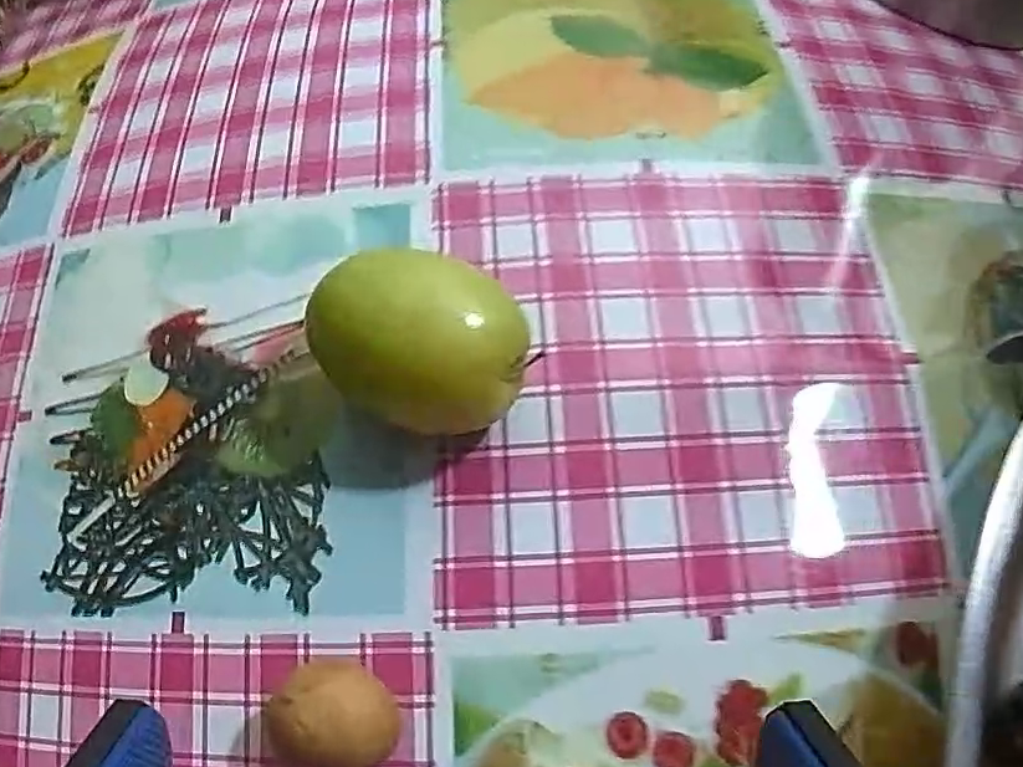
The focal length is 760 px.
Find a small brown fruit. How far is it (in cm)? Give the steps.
Pixel: (333, 717)
Opposite edges: (285, 680), (380, 763)
Size in pixels = √((380 − 285)² + (763 − 680)²) = 126 px
Real size ≈ 2.4 cm
Depth = focal length × real size / size in pixels = 760 × 2.4 / 126 = 14.5 cm
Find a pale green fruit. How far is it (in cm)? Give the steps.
Pixel: (423, 341)
Opposite edges: (309, 303), (523, 374)
Size in pixels = √((523 − 309)² + (374 − 303)²) = 225 px
Real size ≈ 4.8 cm
Depth = focal length × real size / size in pixels = 760 × 4.8 / 225 = 16.2 cm
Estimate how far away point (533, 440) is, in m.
0.173
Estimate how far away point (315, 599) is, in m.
0.166
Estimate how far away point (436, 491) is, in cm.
17.2
